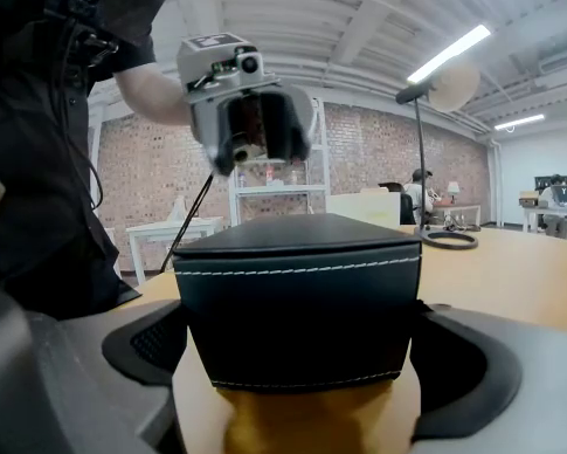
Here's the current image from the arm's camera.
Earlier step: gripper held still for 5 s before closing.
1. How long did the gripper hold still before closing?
5 s
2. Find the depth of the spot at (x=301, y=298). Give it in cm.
6.7 cm
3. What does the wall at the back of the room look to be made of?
Brick
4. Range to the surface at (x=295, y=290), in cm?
6.7 cm
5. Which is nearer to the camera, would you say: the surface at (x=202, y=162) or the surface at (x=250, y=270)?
the surface at (x=250, y=270)
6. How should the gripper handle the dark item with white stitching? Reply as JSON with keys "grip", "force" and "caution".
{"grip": "hold it by opposite sides", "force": "gentle to moderate", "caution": "avoid scuffing the surface or snagging the stitching"}
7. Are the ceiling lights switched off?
No, they're on.
